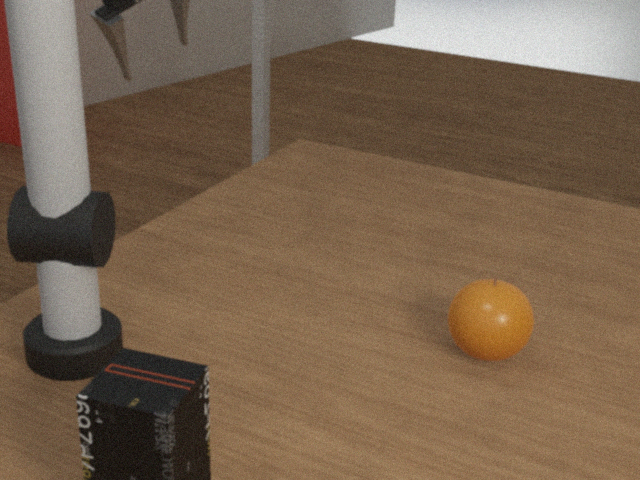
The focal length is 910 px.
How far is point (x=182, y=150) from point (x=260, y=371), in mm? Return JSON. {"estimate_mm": 2783}
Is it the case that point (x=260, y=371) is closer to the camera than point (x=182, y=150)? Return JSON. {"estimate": true}
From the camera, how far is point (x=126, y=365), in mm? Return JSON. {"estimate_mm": 665}
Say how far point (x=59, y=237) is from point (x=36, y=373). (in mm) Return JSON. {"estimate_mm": 143}
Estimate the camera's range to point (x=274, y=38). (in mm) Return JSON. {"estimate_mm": 4933}
